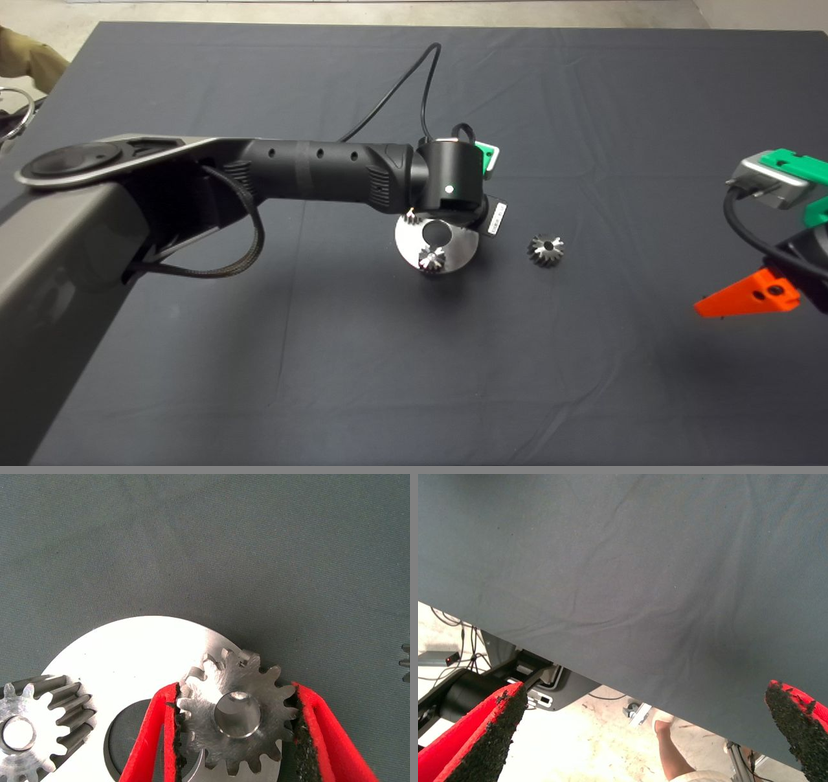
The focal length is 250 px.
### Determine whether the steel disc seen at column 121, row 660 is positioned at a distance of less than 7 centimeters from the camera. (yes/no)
no

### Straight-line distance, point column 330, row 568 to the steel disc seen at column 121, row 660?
approximately 13.3 centimeters

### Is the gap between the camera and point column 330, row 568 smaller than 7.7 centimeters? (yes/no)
no

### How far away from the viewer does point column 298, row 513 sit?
approximately 15.1 centimeters

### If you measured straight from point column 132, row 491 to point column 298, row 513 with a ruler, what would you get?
approximately 10.0 centimeters

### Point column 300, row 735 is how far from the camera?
approximately 7.9 centimeters

